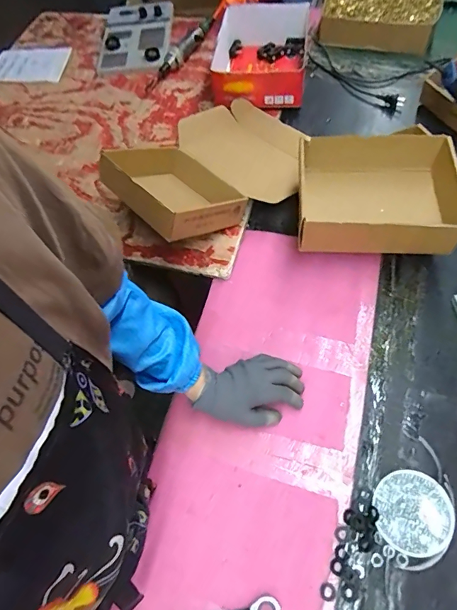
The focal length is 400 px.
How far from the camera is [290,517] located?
1.753 feet

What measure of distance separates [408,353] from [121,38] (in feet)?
3.76

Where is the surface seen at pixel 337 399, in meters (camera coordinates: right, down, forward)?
(0.165, 0.143, 0.603)

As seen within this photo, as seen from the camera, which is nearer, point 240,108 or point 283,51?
point 240,108

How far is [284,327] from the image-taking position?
0.66 m

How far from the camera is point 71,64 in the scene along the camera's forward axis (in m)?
1.15

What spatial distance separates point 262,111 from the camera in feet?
3.00

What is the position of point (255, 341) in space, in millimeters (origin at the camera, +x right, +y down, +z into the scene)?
(45, 60, 662)

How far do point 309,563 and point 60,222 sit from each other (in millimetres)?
495

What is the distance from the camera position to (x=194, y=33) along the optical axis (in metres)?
1.10

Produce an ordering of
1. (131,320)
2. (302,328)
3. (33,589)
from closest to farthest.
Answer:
(33,589) < (131,320) < (302,328)

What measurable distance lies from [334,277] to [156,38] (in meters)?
0.94

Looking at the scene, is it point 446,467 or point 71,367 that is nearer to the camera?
point 71,367

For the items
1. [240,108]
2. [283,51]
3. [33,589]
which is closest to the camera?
[33,589]

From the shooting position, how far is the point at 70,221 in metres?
0.34

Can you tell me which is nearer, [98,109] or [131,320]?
[131,320]

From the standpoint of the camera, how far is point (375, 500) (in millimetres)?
535

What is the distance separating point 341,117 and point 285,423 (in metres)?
0.72

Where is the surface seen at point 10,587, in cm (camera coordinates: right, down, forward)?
(-12.3, 15.9, 22.7)

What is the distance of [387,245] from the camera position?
2.047 feet

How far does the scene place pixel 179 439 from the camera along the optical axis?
605 mm

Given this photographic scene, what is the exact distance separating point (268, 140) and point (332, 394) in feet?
1.86

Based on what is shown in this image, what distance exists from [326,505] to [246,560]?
0.417 ft
